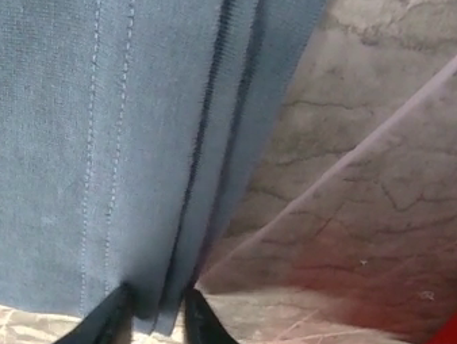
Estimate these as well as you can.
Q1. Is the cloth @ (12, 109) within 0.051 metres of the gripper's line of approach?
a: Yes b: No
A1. b: No

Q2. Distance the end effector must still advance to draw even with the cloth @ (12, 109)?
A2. 0.009 metres

